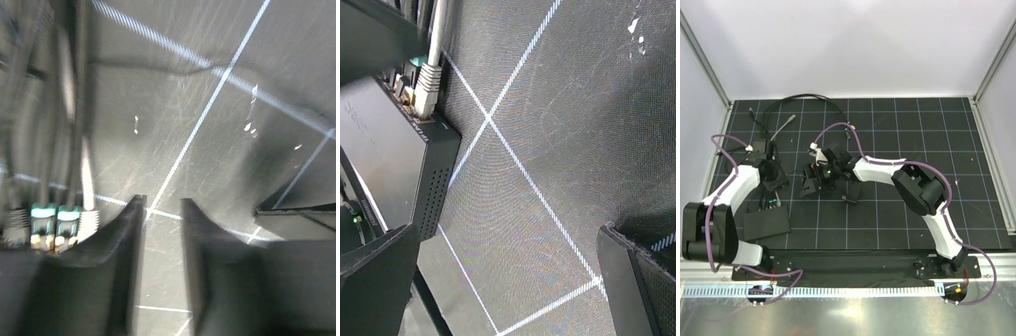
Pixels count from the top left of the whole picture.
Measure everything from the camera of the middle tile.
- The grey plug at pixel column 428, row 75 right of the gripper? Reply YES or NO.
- NO
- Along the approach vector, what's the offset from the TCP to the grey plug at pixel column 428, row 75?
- Around 99 mm
